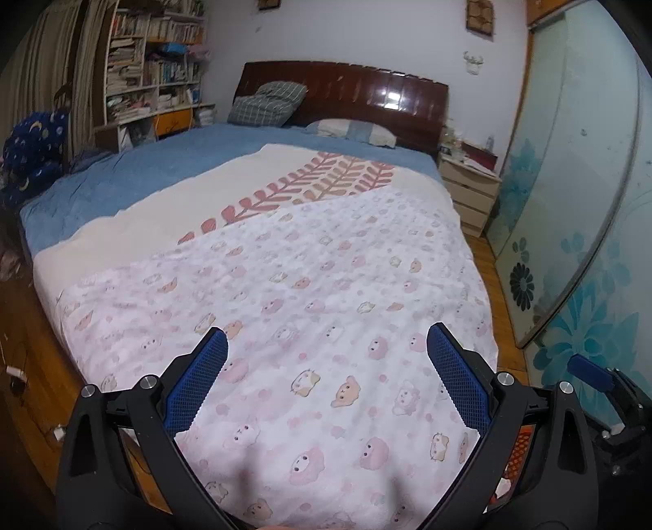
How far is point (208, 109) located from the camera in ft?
6.398

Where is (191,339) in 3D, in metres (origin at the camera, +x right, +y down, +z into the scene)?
(-0.148, 0.086, 0.240)

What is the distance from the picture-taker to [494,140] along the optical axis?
1511mm

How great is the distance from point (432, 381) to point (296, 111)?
6.764 feet

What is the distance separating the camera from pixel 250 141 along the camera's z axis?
1.180m

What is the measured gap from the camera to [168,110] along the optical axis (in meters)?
1.533

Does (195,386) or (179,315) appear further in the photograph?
(179,315)

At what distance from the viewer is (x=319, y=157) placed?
0.990 m

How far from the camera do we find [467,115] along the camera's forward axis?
1497mm

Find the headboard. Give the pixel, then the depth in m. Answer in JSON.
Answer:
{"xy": [367, 92], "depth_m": 1.575}

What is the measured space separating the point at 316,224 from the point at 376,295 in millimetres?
243

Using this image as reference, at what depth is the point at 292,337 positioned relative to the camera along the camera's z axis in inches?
10.13

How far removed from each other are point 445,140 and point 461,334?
1.795 metres

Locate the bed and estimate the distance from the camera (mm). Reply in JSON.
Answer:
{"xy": [135, 171], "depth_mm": 738}

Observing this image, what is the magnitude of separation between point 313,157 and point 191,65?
2.139m

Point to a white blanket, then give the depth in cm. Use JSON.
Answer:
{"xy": [326, 285], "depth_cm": 36.7}

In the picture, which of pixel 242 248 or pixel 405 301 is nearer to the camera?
pixel 405 301

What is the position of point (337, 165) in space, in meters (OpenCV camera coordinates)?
(0.049, -0.378, 0.933)

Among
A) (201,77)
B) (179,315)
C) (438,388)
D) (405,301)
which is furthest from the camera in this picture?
(201,77)

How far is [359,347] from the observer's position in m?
0.255
